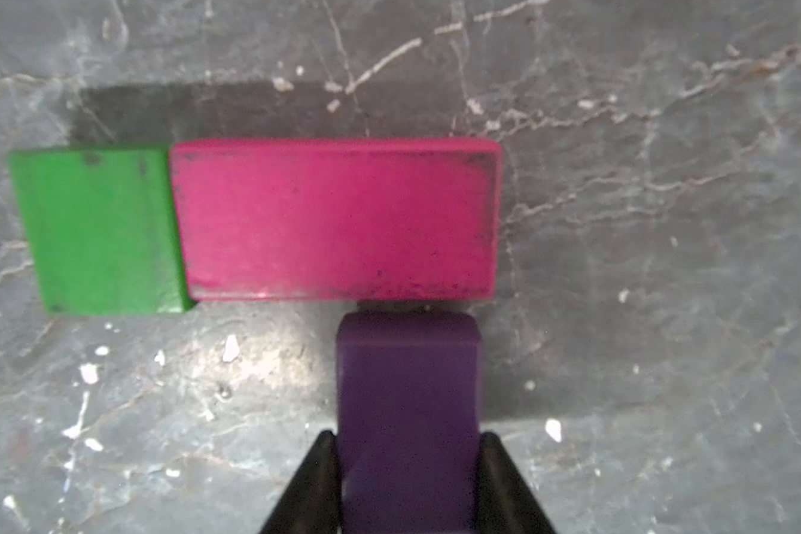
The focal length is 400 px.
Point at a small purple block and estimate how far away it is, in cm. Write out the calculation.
Pixel: (407, 357)
Opposite edges: (338, 445), (478, 445)
Size in the image = 478 - 338 = 140 px
Actual size ~ 2.9 cm
Depth = focal length * actual size / size in the image = 400 * 2.9 / 140 = 8.3 cm
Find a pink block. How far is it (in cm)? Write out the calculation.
Pixel: (356, 220)
Opposite edges: (178, 220), (497, 219)
Size in the image = sqrt((497 - 178)**2 + (220 - 219)**2) = 319 px
Actual size ~ 5.9 cm
Depth = focal length * actual size / size in the image = 400 * 5.9 / 319 = 7.4 cm
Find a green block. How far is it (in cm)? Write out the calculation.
Pixel: (96, 205)
Opposite edges: (28, 242), (175, 219)
Size in the image = sqrt((175 - 28)**2 + (242 - 219)**2) = 149 px
Actual size ~ 2.9 cm
Depth = focal length * actual size / size in the image = 400 * 2.9 / 149 = 7.8 cm
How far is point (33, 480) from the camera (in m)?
0.108
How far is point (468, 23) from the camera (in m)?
0.081
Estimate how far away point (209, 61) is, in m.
0.082
